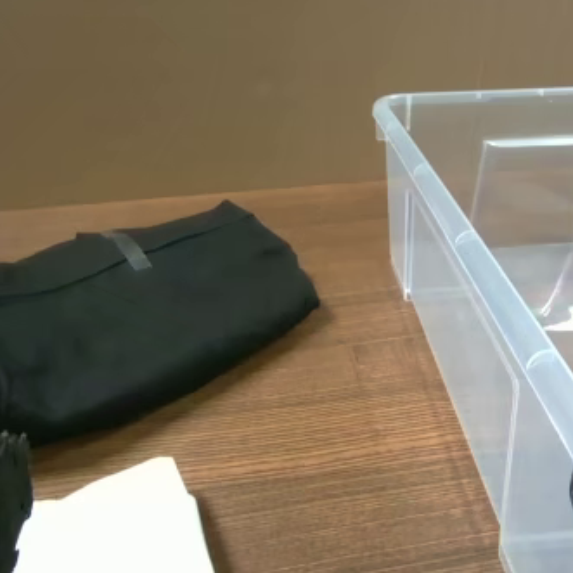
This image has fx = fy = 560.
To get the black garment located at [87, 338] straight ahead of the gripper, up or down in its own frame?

down

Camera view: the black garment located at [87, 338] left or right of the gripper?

left

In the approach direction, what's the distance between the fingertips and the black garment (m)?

0.216

